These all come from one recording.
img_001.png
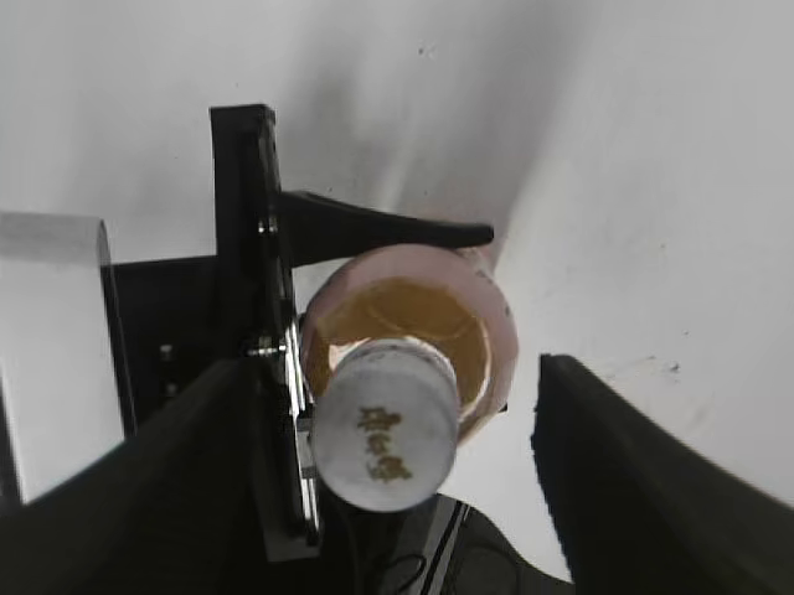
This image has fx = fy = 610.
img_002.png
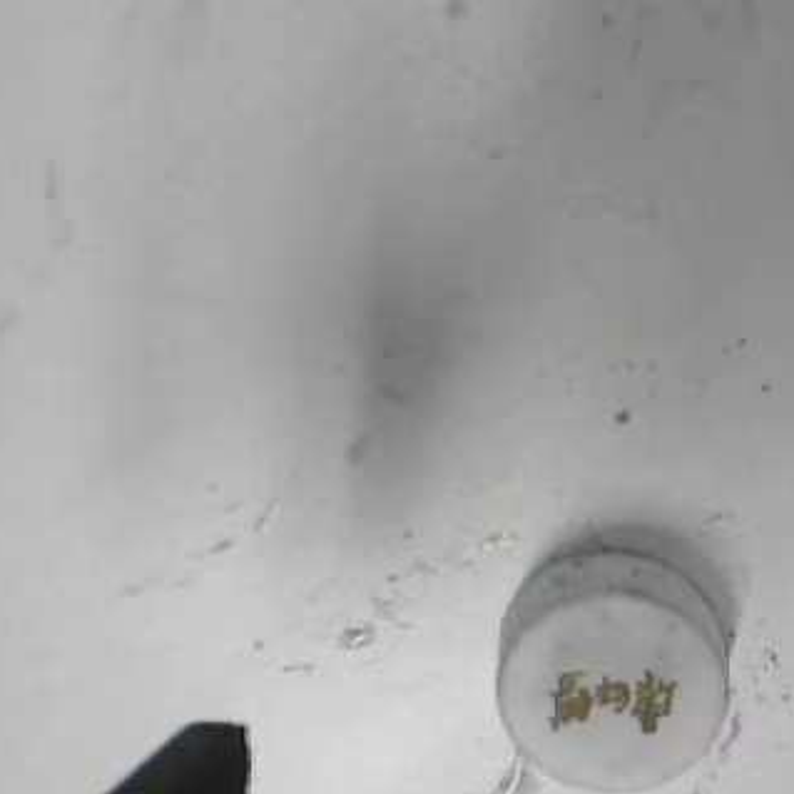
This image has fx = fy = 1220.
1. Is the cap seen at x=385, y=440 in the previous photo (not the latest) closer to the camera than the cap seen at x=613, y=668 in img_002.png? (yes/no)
Yes
